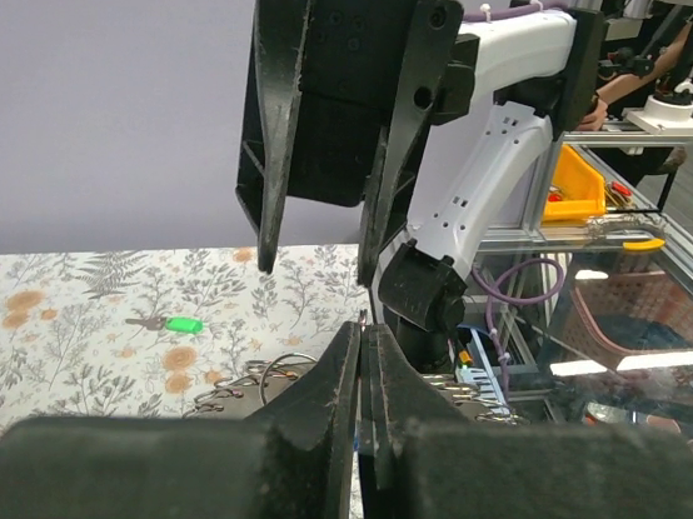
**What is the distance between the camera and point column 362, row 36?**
around 20.7 centimeters

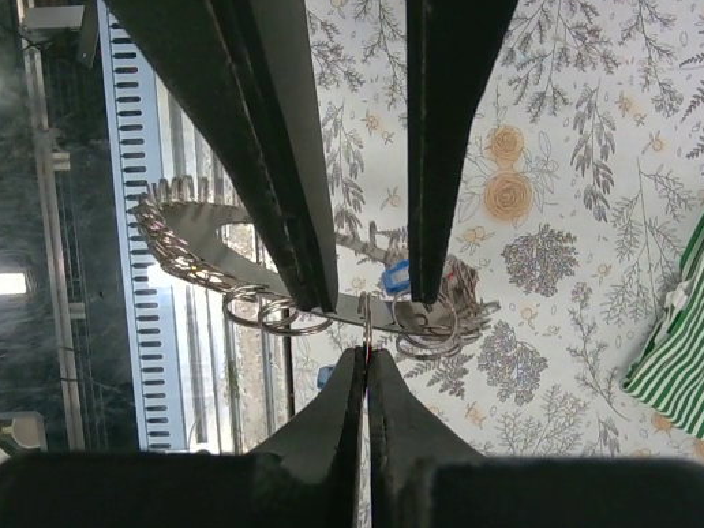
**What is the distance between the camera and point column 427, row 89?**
around 7.1 centimeters

